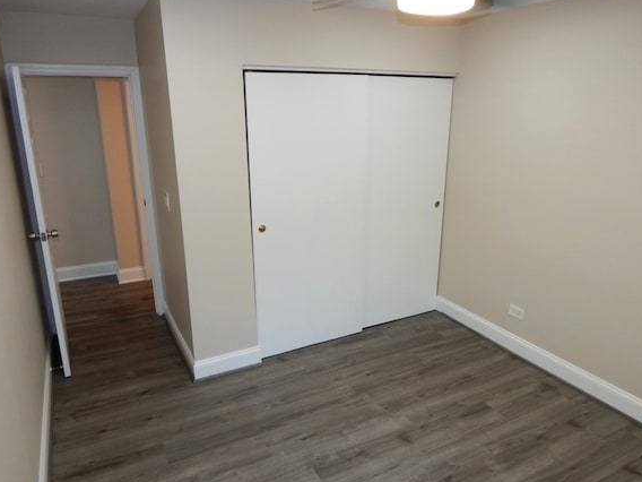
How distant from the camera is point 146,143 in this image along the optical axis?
10.8ft

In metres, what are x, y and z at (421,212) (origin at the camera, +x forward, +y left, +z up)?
(3.53, -0.80, 0.23)

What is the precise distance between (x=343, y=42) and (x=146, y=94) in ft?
4.53

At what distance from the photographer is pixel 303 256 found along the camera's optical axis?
10.1ft

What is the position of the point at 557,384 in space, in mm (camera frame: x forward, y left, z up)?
(2807, -1521, -918)

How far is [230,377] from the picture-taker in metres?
2.92

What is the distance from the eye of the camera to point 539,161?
2794 mm

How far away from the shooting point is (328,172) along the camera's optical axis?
9.85 feet

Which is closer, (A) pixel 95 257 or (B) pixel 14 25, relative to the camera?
(B) pixel 14 25

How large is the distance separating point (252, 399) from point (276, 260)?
888 mm

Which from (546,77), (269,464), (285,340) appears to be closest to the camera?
(269,464)

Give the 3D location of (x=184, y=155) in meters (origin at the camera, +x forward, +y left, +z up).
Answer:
(2.52, 0.77, 0.48)

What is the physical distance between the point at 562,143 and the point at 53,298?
10.8 ft

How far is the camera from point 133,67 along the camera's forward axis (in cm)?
312

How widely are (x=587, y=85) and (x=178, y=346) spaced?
124 inches

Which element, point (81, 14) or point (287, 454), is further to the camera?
point (81, 14)

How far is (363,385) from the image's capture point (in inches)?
111

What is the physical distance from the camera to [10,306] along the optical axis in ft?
6.25

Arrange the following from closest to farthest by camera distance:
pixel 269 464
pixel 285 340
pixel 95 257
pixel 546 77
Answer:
pixel 269 464 → pixel 546 77 → pixel 285 340 → pixel 95 257

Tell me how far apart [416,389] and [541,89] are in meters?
2.03

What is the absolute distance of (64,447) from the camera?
2.31m

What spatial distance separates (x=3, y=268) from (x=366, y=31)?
7.87ft

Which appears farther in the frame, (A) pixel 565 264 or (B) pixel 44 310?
(B) pixel 44 310
